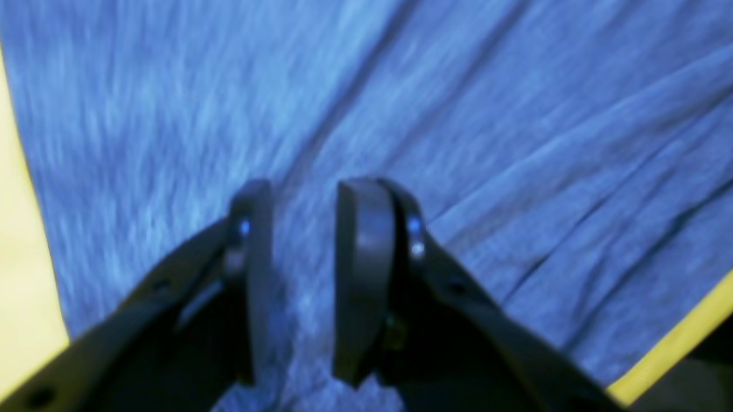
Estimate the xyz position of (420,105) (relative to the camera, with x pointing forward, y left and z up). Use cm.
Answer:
(18.7, -2.0, 3.8)

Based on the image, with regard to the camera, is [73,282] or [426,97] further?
[426,97]

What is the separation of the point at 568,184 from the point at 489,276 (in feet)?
0.188

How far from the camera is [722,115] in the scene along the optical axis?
10.19 inches

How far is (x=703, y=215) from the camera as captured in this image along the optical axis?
0.818ft

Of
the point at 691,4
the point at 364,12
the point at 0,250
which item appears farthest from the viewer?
the point at 691,4

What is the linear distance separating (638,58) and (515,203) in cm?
10.0

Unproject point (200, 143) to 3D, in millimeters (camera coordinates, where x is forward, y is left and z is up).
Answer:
(151, 53, 20)

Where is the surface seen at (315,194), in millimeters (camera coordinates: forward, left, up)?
(166, 18, 4)

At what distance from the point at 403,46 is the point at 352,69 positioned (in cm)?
2.4

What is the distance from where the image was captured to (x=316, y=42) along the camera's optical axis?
17.0 centimetres

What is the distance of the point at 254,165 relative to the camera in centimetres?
15.7

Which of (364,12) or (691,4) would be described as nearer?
(364,12)

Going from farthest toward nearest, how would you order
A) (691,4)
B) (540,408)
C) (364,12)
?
(691,4) → (364,12) → (540,408)

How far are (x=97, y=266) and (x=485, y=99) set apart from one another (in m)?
0.156

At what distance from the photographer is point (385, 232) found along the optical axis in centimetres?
9.3

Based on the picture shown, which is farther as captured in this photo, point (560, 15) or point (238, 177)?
point (560, 15)

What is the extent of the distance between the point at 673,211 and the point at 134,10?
244mm

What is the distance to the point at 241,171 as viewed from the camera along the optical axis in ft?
0.509

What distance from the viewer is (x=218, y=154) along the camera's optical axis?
15.3 centimetres

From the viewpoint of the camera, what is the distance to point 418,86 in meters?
0.187

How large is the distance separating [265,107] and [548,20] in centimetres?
13.2

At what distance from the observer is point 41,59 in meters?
0.133
